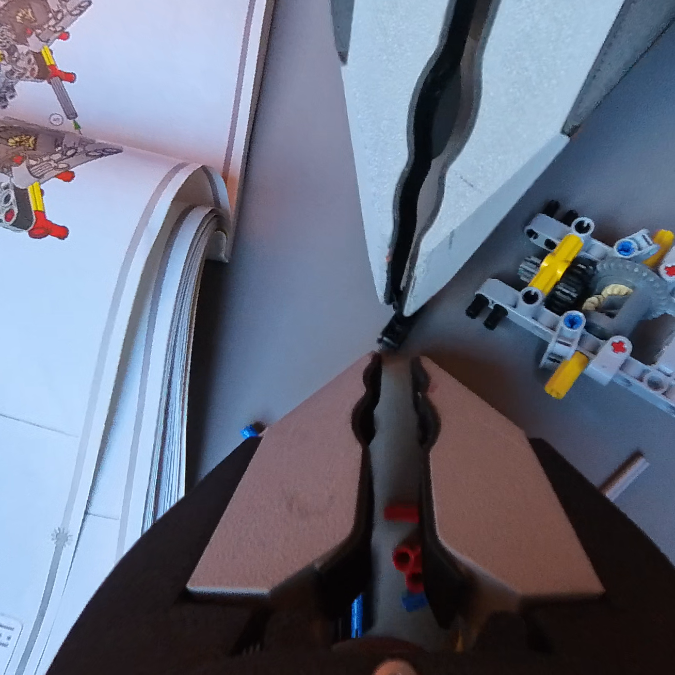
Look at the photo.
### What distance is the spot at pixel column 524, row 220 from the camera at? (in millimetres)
164

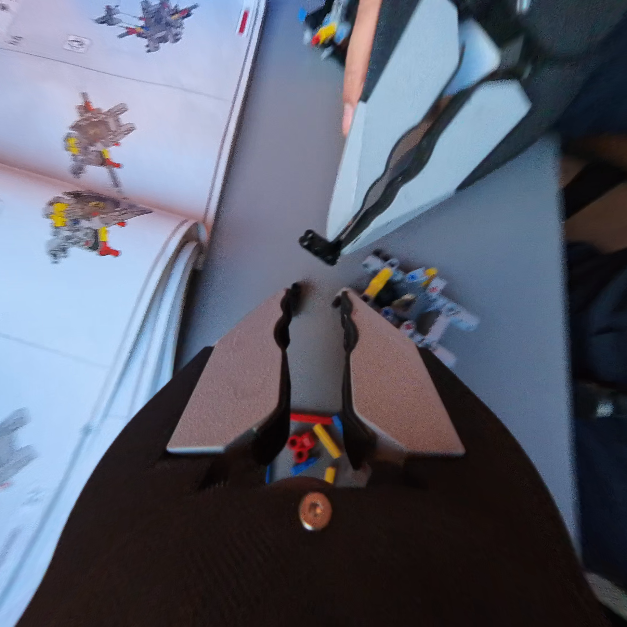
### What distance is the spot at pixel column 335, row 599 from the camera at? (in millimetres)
39

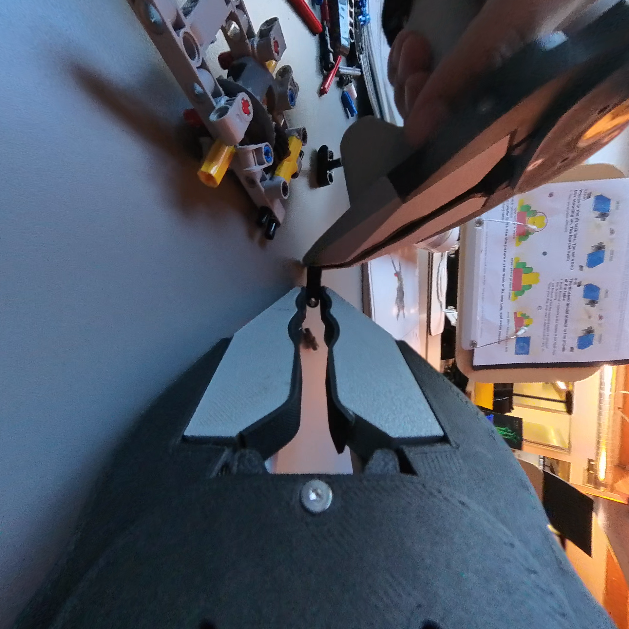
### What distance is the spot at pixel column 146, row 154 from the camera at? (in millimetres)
85

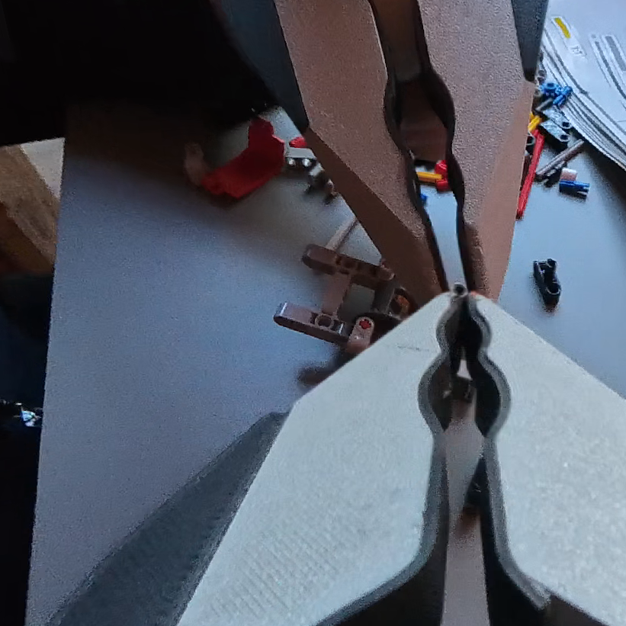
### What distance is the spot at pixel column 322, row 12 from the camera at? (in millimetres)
176

